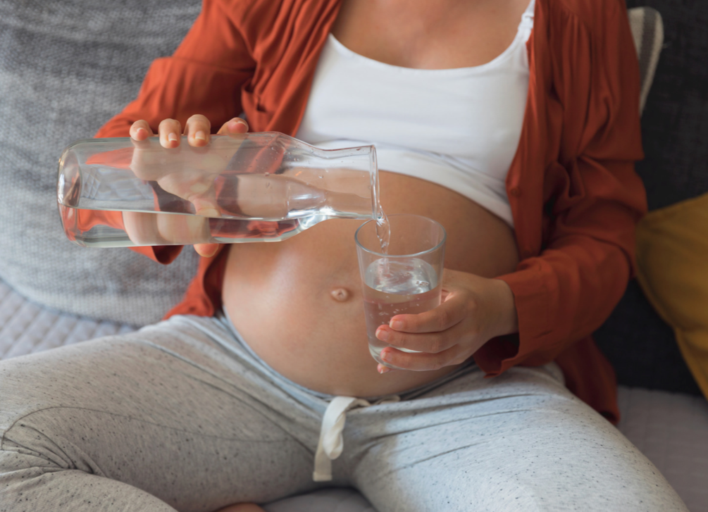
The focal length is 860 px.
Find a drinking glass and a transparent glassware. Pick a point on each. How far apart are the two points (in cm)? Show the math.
Drinking glass: at (399, 272), depth ≈ 67.0 cm
Transparent glassware: at (209, 188), depth ≈ 70.7 cm
Gap in the image plane ≈ 16.8 cm
Depth gap = 70.7 - 67.0 = 3.7 cm
Straight-line distance = sqrt(gap in the image plane^2 + depth gap^2) = sqrt(16.8^2 + 3.7^2) = 17.2 cm
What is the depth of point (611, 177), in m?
0.913
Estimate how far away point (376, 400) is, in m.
0.879
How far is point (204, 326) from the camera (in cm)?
93.3
